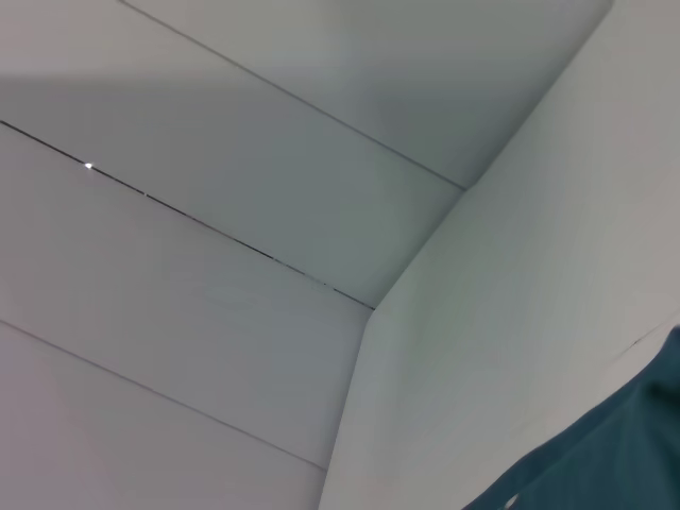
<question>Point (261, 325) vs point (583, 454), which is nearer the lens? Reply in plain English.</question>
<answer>Point (583, 454) is the nearer one.</answer>
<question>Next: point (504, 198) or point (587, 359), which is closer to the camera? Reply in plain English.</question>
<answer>That's point (587, 359).</answer>
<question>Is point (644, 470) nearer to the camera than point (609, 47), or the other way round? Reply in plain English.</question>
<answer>It's point (644, 470).</answer>
